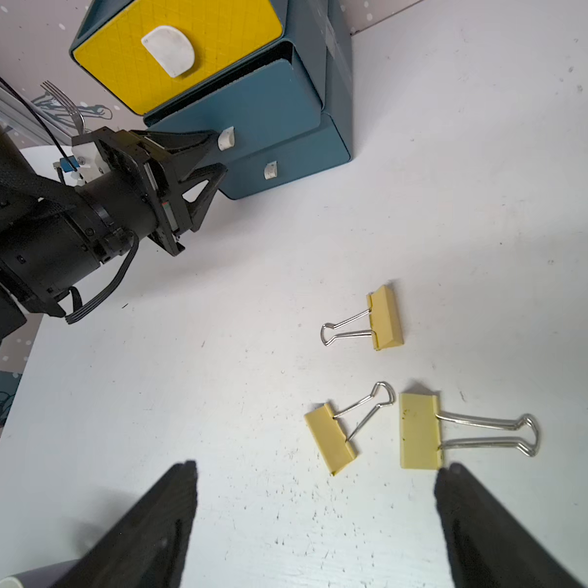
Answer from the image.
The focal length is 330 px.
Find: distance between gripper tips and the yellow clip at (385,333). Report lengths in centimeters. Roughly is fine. About 21 cm from the yellow clip at (385,333).
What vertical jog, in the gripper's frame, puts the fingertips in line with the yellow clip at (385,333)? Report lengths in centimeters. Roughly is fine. You'd move 8 cm down.
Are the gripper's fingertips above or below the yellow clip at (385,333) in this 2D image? In the 2D image, the gripper's fingertips are below the yellow clip at (385,333).
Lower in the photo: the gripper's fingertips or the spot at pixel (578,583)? In the photo, the spot at pixel (578,583) appears lower than the gripper's fingertips.
